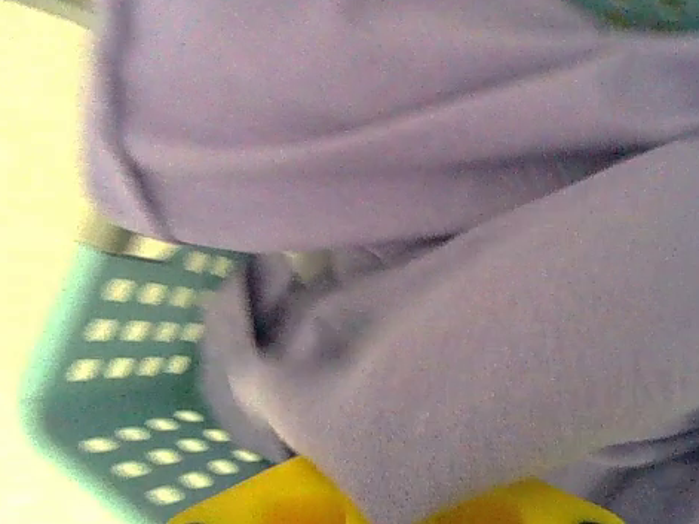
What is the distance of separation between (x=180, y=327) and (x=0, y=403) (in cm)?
13.3

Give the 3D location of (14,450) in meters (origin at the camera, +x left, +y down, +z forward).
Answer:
(0.166, 0.094, 0.300)

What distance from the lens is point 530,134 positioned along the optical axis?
5.50 inches

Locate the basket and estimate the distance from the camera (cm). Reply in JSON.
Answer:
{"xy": [120, 373], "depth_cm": 22.0}

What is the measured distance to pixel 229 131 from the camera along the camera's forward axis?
161mm

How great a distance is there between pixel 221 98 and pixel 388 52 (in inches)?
1.85

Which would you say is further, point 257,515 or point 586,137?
point 586,137

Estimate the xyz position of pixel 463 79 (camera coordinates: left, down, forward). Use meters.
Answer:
(-0.029, -0.047, 0.146)

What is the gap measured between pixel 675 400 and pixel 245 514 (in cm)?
5.7

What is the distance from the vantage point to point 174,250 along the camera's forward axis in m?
0.222

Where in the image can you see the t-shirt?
(506,328)

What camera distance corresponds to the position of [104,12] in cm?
15.9

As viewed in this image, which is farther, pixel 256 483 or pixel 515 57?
pixel 515 57

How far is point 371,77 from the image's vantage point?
0.149m

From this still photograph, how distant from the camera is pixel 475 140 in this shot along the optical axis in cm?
14.4

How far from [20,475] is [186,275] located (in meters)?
0.154

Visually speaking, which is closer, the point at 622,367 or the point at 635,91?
the point at 622,367

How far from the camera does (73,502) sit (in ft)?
0.936

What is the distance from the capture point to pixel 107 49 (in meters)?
0.160
